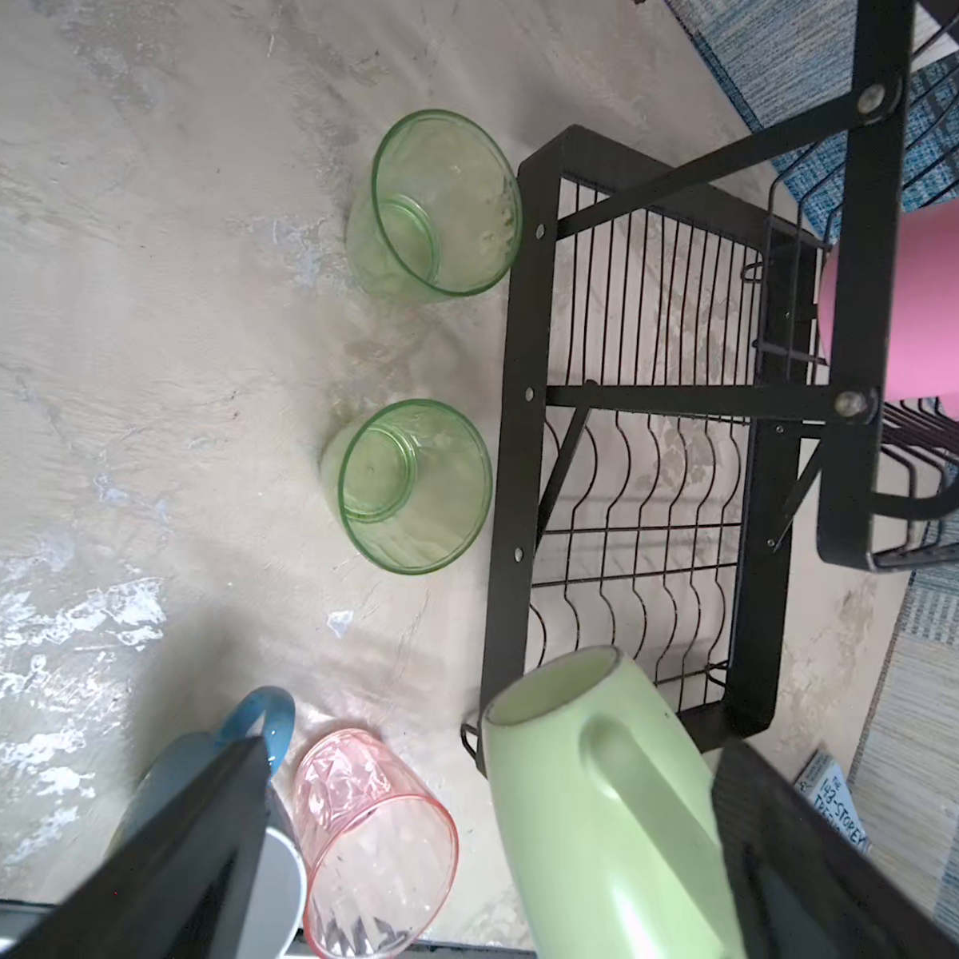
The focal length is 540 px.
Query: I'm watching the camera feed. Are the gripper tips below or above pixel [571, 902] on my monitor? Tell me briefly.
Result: In the picture, the gripper tips are above pixel [571, 902].
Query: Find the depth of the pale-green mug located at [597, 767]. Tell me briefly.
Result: 6.4 inches.
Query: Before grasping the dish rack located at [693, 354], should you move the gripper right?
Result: Yes.
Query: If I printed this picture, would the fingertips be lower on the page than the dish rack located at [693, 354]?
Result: Yes.
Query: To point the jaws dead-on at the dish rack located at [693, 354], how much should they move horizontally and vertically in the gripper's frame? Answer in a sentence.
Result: You'd move 7.0 inches right and 1.7 inches down.
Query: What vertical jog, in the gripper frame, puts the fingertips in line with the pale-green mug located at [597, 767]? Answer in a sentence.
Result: It's 2.4 inches down in the gripper's frame.
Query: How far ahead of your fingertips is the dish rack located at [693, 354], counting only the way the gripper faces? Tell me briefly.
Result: About 16.0 inches along the axis.
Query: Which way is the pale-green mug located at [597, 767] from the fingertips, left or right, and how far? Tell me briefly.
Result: About 1.2 inches right, I think.
